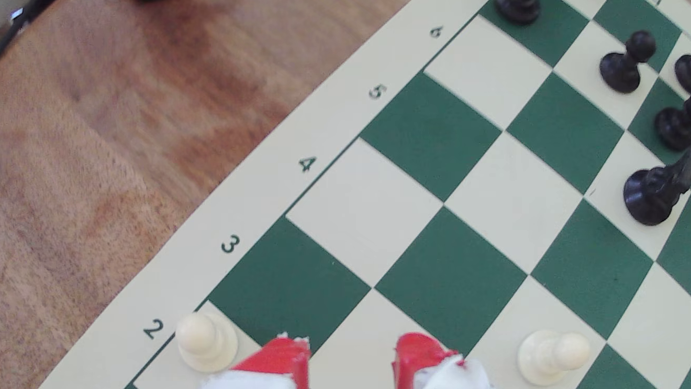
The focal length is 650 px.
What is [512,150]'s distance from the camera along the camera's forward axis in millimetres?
218

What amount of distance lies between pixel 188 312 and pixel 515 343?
103 millimetres

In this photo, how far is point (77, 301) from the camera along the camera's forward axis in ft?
0.633

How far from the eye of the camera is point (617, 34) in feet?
0.792

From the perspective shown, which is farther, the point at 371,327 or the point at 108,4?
the point at 108,4

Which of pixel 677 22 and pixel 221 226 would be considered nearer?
pixel 221 226

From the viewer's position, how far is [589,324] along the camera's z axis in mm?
199

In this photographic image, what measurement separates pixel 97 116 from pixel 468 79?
134 millimetres

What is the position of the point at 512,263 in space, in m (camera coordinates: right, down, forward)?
(0.054, 0.022, 0.204)

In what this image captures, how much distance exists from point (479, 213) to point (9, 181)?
0.544ft

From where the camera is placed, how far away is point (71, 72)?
220 millimetres

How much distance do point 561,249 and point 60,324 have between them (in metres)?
0.169

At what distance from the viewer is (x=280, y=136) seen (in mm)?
214

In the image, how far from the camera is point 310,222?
0.205 metres

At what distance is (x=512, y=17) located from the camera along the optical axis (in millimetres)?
235

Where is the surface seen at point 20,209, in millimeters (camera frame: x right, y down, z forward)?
(-114, 4, 202)

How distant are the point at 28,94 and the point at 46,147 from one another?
0.026m

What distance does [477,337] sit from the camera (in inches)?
7.70

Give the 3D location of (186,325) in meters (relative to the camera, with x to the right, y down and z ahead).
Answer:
(-0.047, 0.038, 0.182)

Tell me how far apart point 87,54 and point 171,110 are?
0.045 metres

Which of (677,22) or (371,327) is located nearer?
(371,327)
